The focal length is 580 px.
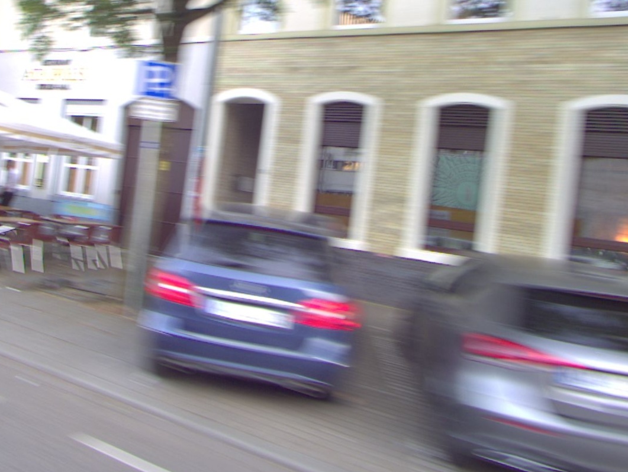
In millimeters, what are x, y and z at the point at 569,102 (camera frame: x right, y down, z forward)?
(3919, -1995, 9511)

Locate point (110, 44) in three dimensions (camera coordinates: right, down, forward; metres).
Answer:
(-2.42, -2.19, 6.64)

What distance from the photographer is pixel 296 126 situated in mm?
11412

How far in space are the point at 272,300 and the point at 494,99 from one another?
690 centimetres

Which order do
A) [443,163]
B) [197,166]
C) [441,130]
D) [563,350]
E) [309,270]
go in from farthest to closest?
[443,163]
[197,166]
[441,130]
[309,270]
[563,350]

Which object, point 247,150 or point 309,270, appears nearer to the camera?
point 309,270

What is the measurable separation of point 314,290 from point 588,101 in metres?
6.83

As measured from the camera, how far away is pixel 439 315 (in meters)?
5.06

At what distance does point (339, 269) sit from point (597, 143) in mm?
6531

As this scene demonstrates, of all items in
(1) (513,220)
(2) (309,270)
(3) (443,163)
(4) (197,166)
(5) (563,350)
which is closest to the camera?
(5) (563,350)

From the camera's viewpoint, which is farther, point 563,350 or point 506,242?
point 506,242

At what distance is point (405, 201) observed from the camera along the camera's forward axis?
1051 centimetres

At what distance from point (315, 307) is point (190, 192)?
845 centimetres

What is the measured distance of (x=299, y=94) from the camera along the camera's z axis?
37.4 ft

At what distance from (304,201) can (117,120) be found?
5.28m

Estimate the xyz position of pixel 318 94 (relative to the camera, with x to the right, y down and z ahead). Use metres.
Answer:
(0.06, -2.62, 11.24)

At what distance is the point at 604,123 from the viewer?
9.39 metres

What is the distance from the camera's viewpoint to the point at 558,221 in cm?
953

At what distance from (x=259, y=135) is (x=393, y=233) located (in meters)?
4.96

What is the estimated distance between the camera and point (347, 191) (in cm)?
1541

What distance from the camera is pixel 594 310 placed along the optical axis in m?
3.97

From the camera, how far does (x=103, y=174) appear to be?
13.5m

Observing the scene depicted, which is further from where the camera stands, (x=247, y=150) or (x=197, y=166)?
(x=247, y=150)
